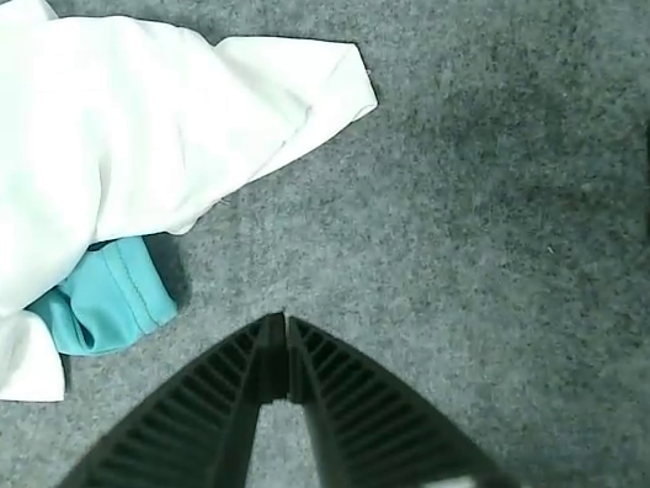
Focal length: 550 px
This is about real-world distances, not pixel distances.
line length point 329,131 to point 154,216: 8.4 centimeters
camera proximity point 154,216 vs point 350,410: Point 350,410
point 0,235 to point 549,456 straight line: 24.7 centimeters
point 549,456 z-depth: 24.9 centimeters
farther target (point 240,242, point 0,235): Point 240,242
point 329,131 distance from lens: 24.5 centimeters
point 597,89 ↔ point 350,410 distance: 20.8 centimeters
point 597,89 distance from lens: 24.1 centimeters
